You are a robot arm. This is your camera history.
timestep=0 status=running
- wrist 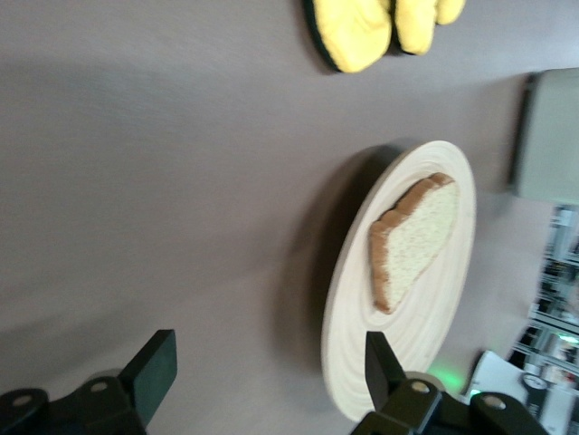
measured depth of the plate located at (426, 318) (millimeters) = 469
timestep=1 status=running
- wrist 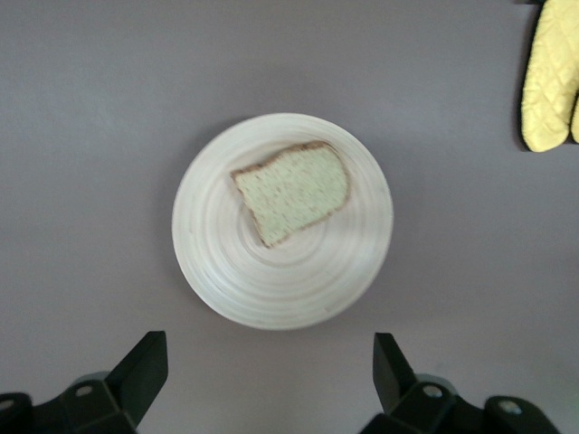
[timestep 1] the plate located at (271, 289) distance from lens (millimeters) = 515
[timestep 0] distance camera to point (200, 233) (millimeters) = 224
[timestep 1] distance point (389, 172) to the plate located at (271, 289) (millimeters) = 252
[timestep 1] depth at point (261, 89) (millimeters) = 467
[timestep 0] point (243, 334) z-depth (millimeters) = 270
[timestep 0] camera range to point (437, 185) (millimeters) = 354
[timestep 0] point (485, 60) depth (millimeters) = 497
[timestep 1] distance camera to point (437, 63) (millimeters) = 512
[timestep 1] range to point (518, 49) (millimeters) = 537
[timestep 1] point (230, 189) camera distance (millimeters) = 469
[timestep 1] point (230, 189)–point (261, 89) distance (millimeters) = 140
